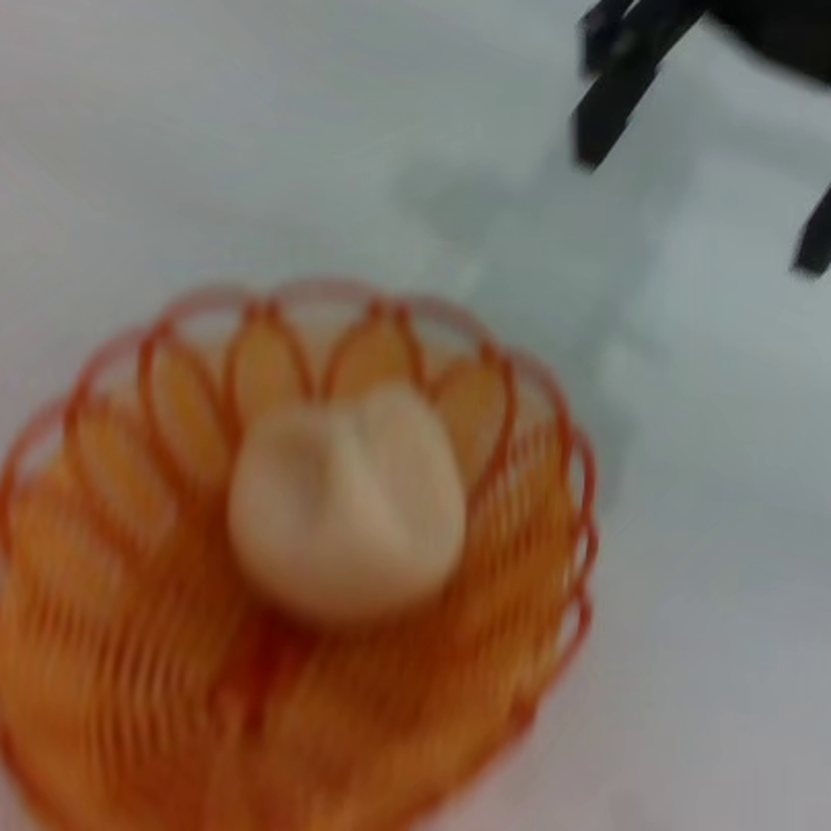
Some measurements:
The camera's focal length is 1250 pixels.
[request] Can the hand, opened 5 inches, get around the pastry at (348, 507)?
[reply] Yes
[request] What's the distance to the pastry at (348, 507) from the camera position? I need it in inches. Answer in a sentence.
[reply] It's roughly 11.0 inches from the lens.
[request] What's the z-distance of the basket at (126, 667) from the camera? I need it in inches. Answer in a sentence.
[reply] It's about 10.9 inches away.
